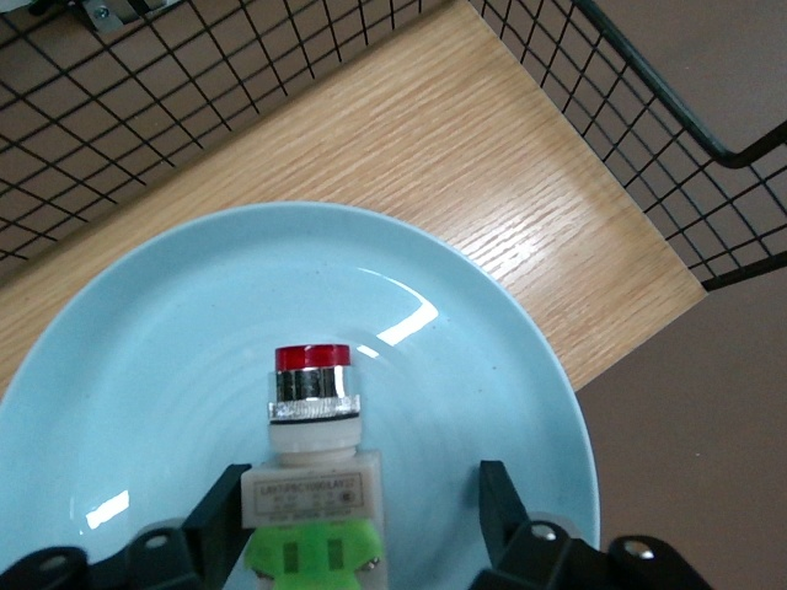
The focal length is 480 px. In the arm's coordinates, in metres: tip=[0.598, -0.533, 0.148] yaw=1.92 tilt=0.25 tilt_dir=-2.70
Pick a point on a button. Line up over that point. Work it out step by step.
Button: pixel (314, 419)
Spot straight below the gripper: (367, 480)
Gap right in the image ≈ -0.013 m
Gap up in the image ≈ 0.023 m
Image right, in the arm's axes = (cos(yaw), sin(yaw)) = (cos(1.92), sin(1.92)) = (-0.342, 0.940)
Image up, in the arm's axes = (-sin(yaw), cos(yaw)) = (-0.940, -0.342)
Move = gap right * image right + gap up * image up = -0.013 * (-0.342, 0.940) + 0.023 * (-0.940, -0.342) = (-0.017, -0.020) m
New position = tip + move = (0.598, -0.533) + (-0.017, -0.020) = (0.581, -0.553) m
Length of the move = sqrt((-0.017)^2 + (-0.020)^2) = 0.026 m
Lined up before the move (within 0.02 m)? 0.026 >= 0.02, so no
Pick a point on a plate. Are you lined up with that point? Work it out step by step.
Plate: pixel (137, 357)
Spot straight below the gripper: (367, 480)
Gap right in the image ≈ -0.078 m
Gap up in the image ≈ 0.043 m
Image right, in the arm's axes = (cos(yaw), sin(yaw)) = (cos(1.92), sin(1.92)) = (-0.342, 0.940)
Image up, in the arm's axes = (-sin(yaw), cos(yaw)) = (-0.940, -0.342)
Move = gap right * image right + gap up * image up = -0.078 * (-0.342, 0.940) + 0.043 * (-0.940, -0.342) = (-0.014, -0.088) m
New position = tip + move = (0.598, -0.533) + (-0.014, -0.088) = (0.584, -0.621) m
Length of the move = sqrt((-0.014)^2 + (-0.088)^2) = 0.089 m
Lined up (within 0.02 m)? 0.089 >= 0.02, so no
